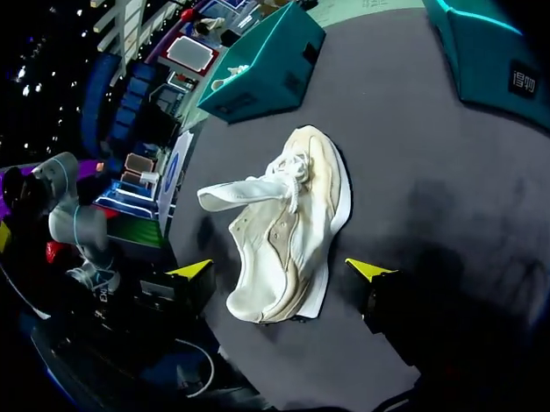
| farther target (the surface at (121, 153), the surface at (321, 195)) | surface at (121, 153) |
| distance camera to the surface at (146, 90) (m) | 4.72 |
| the surface at (408, 170) z-depth (m) | 0.19 |
| farther of the surface at (324, 98) and the surface at (331, 222) | surface at (324, 98) |
| the surface at (331, 222)–the surface at (321, 195) distance (m) | 0.04 |
| range the surface at (408, 170) to the surface at (121, 153) (m) | 7.80 |
